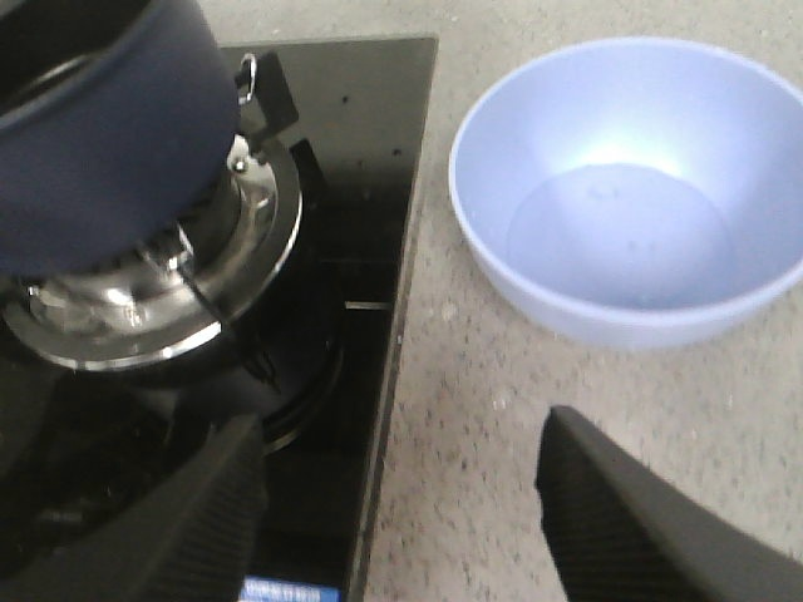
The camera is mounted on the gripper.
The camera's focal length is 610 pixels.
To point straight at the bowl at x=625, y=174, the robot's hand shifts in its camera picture up.
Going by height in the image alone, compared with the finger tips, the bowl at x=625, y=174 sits higher.
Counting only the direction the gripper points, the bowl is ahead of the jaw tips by 22.4 cm.
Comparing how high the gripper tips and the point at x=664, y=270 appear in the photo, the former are lower.
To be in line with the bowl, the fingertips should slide 11.7 cm right.
